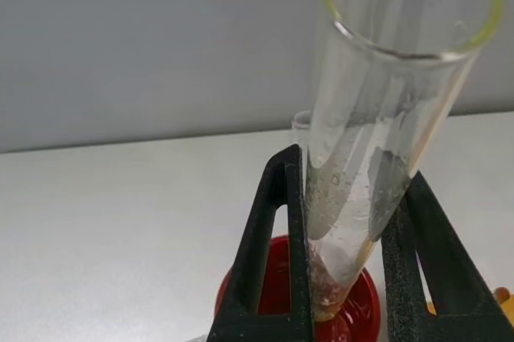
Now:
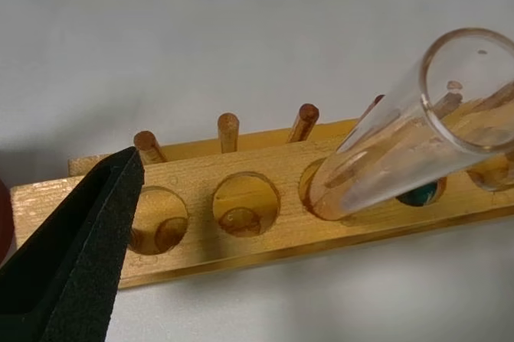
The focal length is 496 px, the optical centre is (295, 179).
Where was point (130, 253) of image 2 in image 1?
out of view
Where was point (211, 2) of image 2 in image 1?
[481, 192]
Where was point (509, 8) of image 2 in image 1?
out of view
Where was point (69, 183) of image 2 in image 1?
hidden
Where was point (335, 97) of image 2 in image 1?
out of view
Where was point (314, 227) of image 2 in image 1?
out of view
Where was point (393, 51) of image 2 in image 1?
out of view
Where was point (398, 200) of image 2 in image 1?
out of view
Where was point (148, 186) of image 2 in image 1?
out of view
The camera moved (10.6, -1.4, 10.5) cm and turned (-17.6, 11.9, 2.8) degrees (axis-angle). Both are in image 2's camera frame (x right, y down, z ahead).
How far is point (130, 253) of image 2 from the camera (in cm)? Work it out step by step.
In image 1: out of view, so can't triangulate
Depth by eye ~ 15.3 cm
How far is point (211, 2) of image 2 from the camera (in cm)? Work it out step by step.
In image 1: (481, 192)
Lens distortion: small
With the camera's turn undone = (481, 192) rotated by (17.6, -11.9, -2.8) degrees = (372, 32)
Parallax in x = 372 - 211 = 161 px
Pixels from centre = 372 - 295 = 77 px
Depth = (focal length * move right - pixels from centre * move ahead) / parallax = (496 * 10.6 - 77 * 10.5) / 161 = (5257.6 - 808.5) / 161 = 4449.1 / 161 = 27.6 cm
